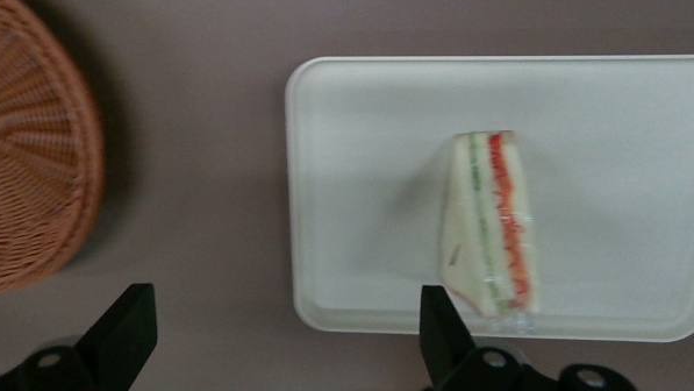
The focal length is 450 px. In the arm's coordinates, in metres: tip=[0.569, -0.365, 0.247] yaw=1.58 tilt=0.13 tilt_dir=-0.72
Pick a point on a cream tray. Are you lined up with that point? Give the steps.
Cream tray: pixel (369, 187)
Going straight down, the gripper lands at: (333, 134)
Offset right in the image: about 0.032 m
Offset up in the image: about -0.049 m
Image right, in the arm's axes = (cos(yaw), sin(yaw)) = (cos(1.58), sin(1.58)) = (-0.009, 1.000)
Image up, in the arm's axes = (-sin(yaw), cos(yaw)) = (-1.000, -0.009)
Move = offset right * image right + offset up * image up = 0.032 * (-0.009, 1.000) + (-0.049) * (-1.000, -0.009) = (0.049, 0.032) m
Goal = tip + move = (0.569, -0.365) + (0.049, 0.032) = (0.618, -0.333) m
Length of the move = sqrt(0.049^2 + 0.032^2) = 0.059 m
Lined up (within 0.02 m)? 0.059 >= 0.02, so no
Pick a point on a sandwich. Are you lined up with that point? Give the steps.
Sandwich: pixel (491, 222)
Going straight down, the gripper lands at: (333, 134)
Offset right in the image: about 0.124 m
Offset up in the image: about -0.053 m
Image right, in the arm's axes = (cos(yaw), sin(yaw)) = (cos(1.58), sin(1.58)) = (-0.009, 1.000)
Image up, in the arm's axes = (-sin(yaw), cos(yaw)) = (-1.000, -0.009)
Move = offset right * image right + offset up * image up = 0.124 * (-0.009, 1.000) + (-0.053) * (-1.000, -0.009) = (0.052, 0.124) m
Goal = tip + move = (0.569, -0.365) + (0.052, 0.124) = (0.621, -0.241) m
Length of the move = sqrt(0.052^2 + 0.124^2) = 0.134 m
Lined up (within 0.02 m)? 0.134 >= 0.02, so no
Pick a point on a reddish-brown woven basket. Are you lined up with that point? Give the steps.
Reddish-brown woven basket: pixel (8, 140)
Going straight down, the gripper lands at: (333, 134)
Offset right in the image: about -0.293 m
Offset up in the image: about -0.004 m
Image right, in the arm's axes = (cos(yaw), sin(yaw)) = (cos(1.58), sin(1.58)) = (-0.009, 1.000)
Image up, in the arm's axes = (-sin(yaw), cos(yaw)) = (-1.000, -0.009)
Move = offset right * image right + offset up * image up = -0.293 * (-0.009, 1.000) + (-0.004) * (-1.000, -0.009) = (0.007, -0.293) m
Goal = tip + move = (0.569, -0.365) + (0.007, -0.293) = (0.576, -0.658) m
Length of the move = sqrt(0.007^2 + (-0.293)^2) = 0.293 m
Lined up (within 0.02 m)? 0.293 >= 0.02, so no
